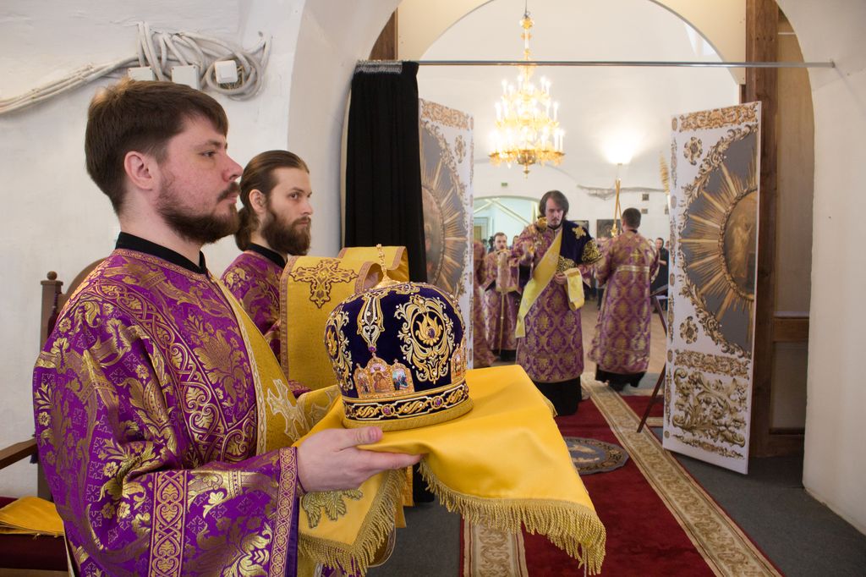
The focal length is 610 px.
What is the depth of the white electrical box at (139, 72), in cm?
238.9
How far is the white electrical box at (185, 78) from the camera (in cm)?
241.8
